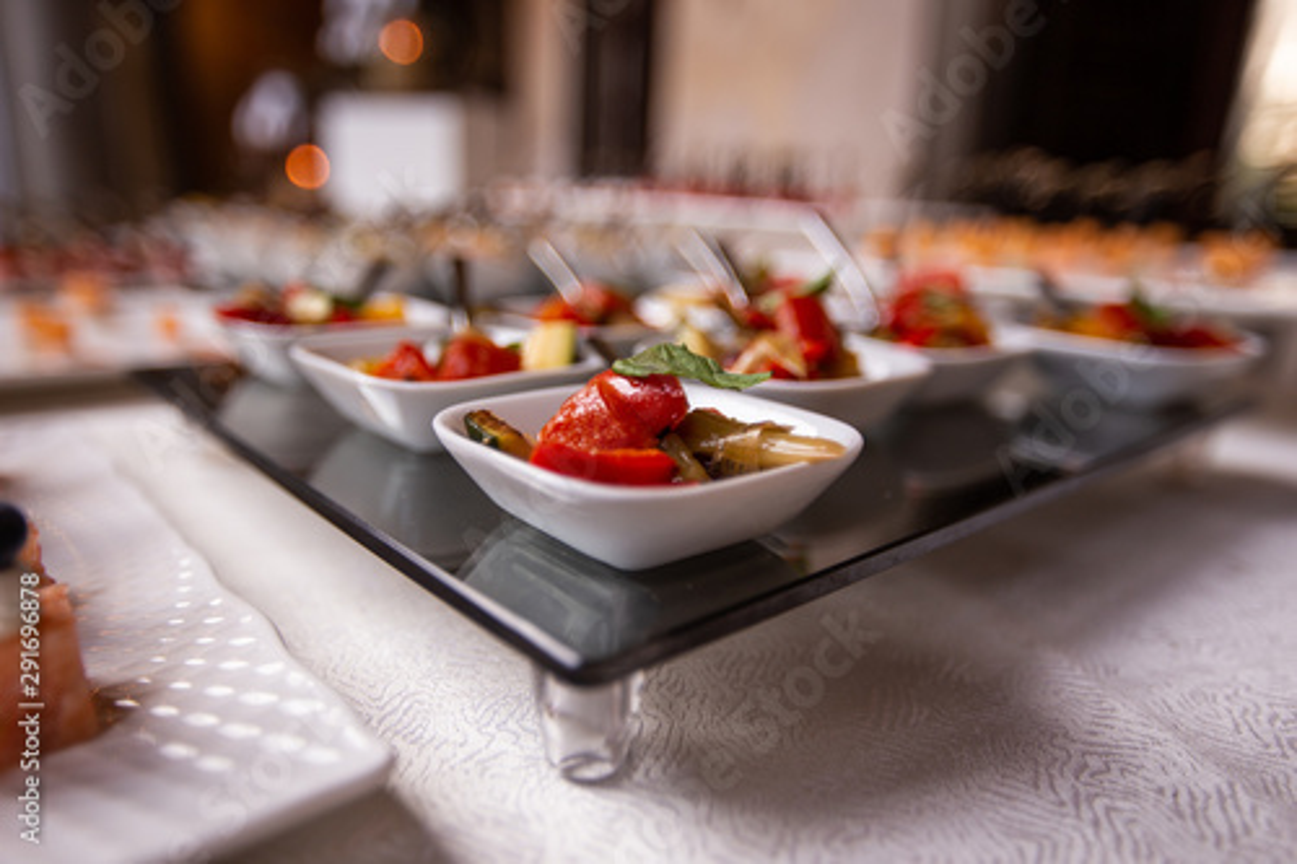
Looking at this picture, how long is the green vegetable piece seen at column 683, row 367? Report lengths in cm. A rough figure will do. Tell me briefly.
I make the green vegetable piece seen at column 683, row 367 about 4 cm.
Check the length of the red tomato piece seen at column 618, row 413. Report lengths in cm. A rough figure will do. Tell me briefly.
4 cm.
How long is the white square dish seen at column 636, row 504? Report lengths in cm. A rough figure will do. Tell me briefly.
About 9 cm, I think.
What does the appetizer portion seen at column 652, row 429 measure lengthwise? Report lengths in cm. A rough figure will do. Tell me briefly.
10 cm, roughly.
